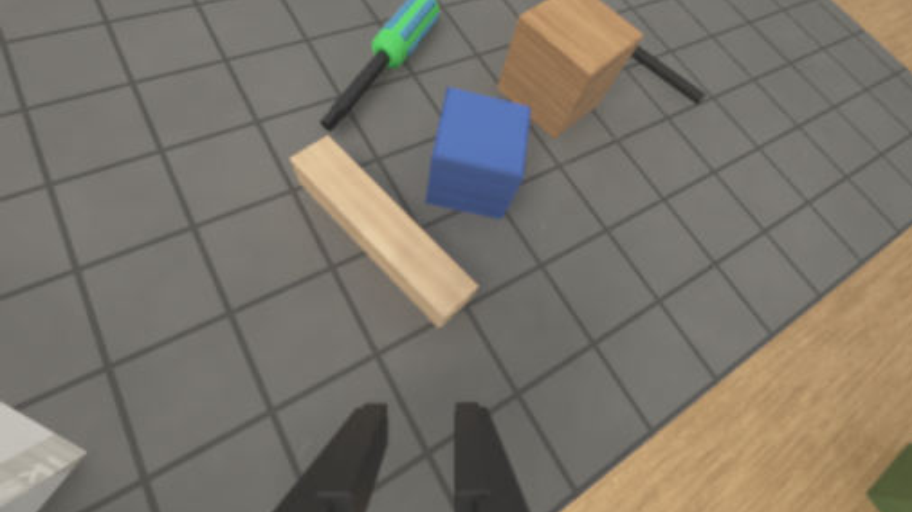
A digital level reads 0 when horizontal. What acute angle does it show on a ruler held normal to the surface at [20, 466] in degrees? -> Roughly 40°
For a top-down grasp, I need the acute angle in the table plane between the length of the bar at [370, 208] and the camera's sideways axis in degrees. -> Roughly 45°
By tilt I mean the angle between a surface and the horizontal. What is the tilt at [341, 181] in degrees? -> Roughly 0°
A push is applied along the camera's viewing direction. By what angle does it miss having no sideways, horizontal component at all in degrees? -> Roughly 25°
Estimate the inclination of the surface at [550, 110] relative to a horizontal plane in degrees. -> Roughly 90°
